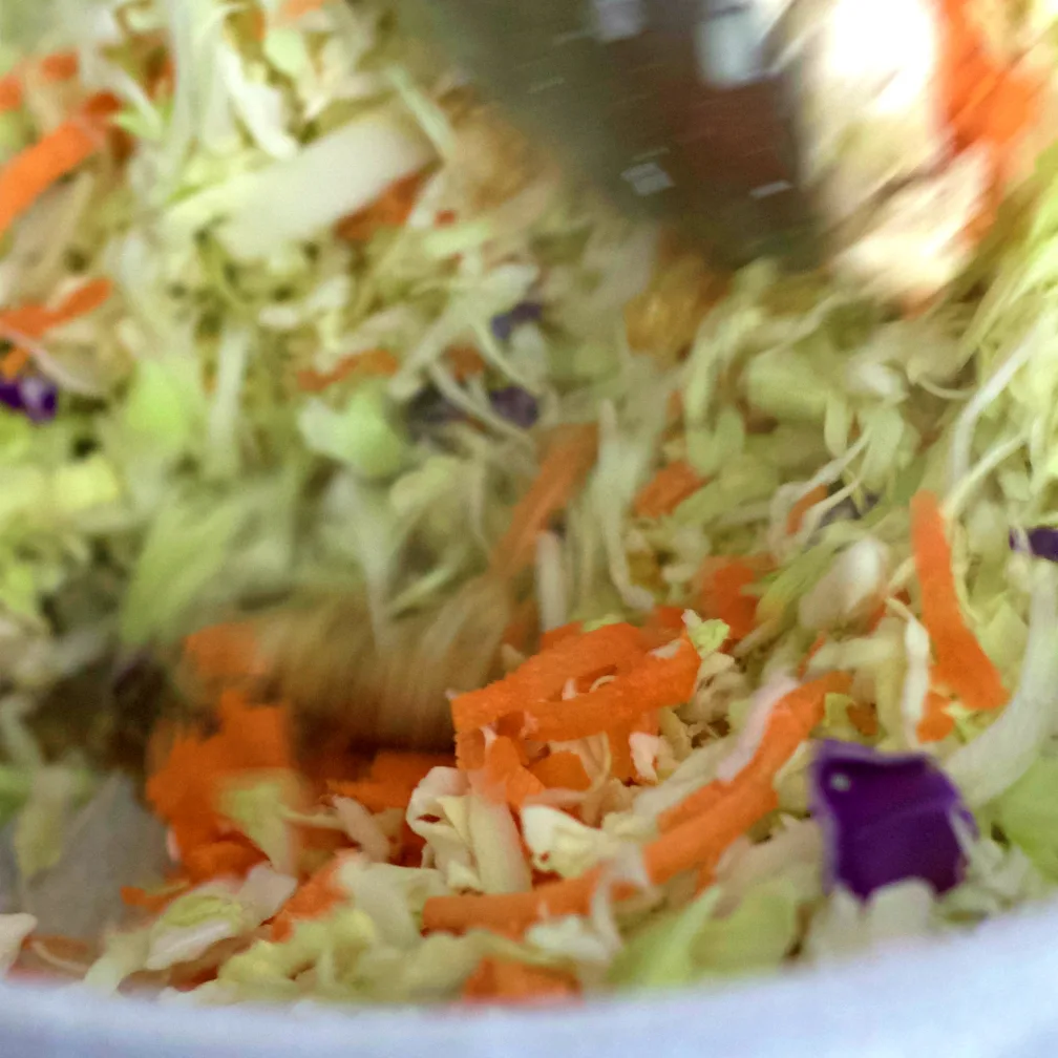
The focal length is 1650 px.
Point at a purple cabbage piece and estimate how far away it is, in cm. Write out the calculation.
Location: (886, 818)
Edge pixels: (813, 761), (959, 877)
Size in pixels = sqrt((959 - 813)**2 + (877 - 761)**2) = 186 px
Real size ~ 2.2 cm
Distance from the camera = focal length * real size / size in pixels = 1650 * 2.2 / 186 = 19.5 cm
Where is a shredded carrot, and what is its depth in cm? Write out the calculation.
Location: (580, 888)
Edge pixels: (425, 929), (775, 805)
Size in pixels = sqrt((775 - 425)**2 + (929 - 805)**2) = 371 px
Real size ~ 4.6 cm
Distance from the camera = focal length * real size / size in pixels = 1650 * 4.6 / 371 = 20.5 cm
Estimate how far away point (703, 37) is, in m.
0.238
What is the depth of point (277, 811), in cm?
25.5
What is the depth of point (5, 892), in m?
0.271
